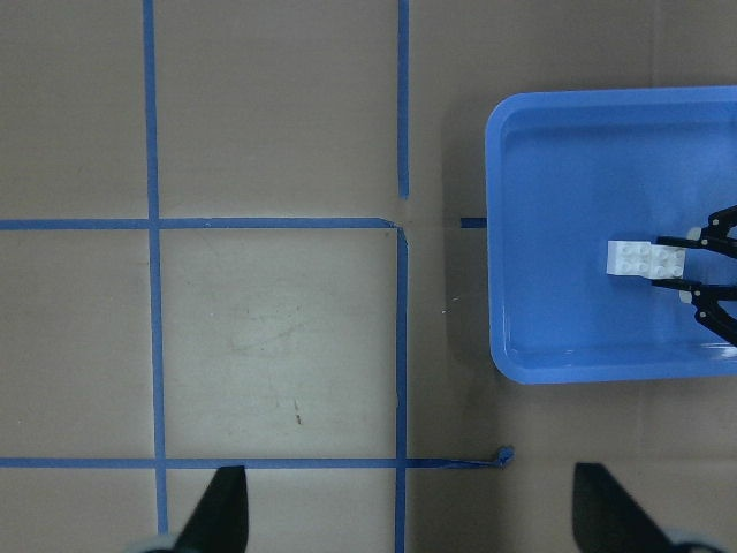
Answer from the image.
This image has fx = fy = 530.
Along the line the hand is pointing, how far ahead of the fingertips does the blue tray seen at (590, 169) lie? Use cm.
Looks like 37.2 centimetres.
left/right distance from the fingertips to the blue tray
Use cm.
It's 19.5 centimetres to the right.
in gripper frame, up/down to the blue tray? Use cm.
It's 12.1 centimetres up.
